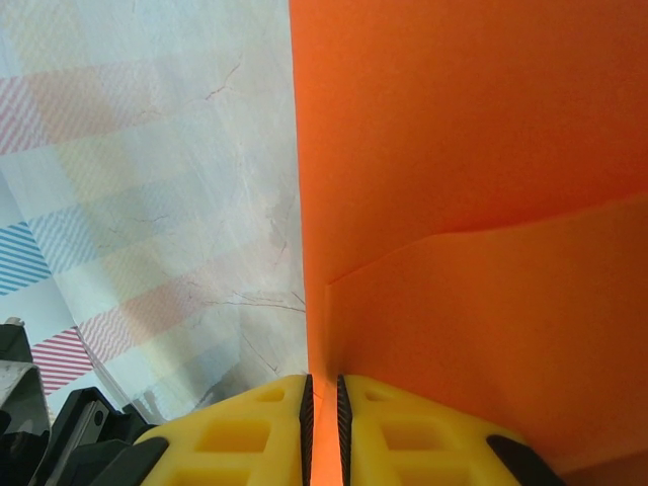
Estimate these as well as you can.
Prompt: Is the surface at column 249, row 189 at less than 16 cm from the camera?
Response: Yes.

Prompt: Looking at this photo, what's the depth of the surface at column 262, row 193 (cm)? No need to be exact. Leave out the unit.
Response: 9

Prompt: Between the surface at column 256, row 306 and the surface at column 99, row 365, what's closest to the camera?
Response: surface at column 256, row 306

